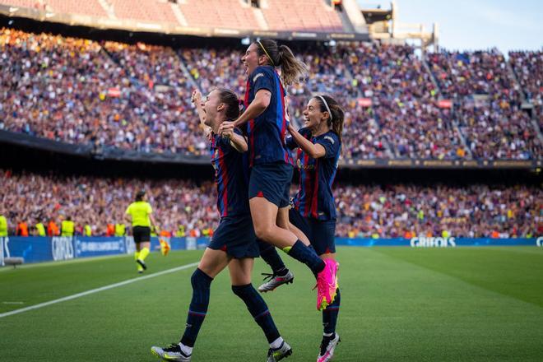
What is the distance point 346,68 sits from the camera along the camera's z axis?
5494 centimetres

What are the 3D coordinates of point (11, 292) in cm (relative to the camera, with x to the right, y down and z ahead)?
(-479, 205, 1341)

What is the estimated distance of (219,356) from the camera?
6.42 m

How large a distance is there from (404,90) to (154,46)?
60.4 ft

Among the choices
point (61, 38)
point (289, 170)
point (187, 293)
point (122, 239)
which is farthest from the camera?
point (61, 38)

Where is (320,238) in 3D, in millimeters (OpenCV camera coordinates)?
(460, 538, 6852)

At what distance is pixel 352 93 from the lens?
172ft

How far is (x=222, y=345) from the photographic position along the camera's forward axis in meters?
7.04

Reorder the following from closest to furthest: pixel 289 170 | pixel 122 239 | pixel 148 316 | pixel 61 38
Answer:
pixel 289 170 < pixel 148 316 < pixel 122 239 < pixel 61 38

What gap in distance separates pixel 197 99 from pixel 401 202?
145 ft

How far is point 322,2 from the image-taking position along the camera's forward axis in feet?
196

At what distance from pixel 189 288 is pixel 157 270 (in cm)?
609

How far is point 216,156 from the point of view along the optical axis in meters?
6.07

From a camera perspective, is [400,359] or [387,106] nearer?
[400,359]

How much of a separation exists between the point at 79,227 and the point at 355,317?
30056 mm

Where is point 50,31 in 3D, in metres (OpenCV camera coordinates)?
(-14.32, -9.68, 47.25)

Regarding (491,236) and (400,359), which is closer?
(400,359)

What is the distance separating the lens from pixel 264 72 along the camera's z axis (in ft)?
20.3

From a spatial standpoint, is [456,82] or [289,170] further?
[456,82]

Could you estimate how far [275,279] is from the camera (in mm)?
6852

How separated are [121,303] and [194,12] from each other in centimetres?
4641

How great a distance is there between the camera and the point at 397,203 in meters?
49.8

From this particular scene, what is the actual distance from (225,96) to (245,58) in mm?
424
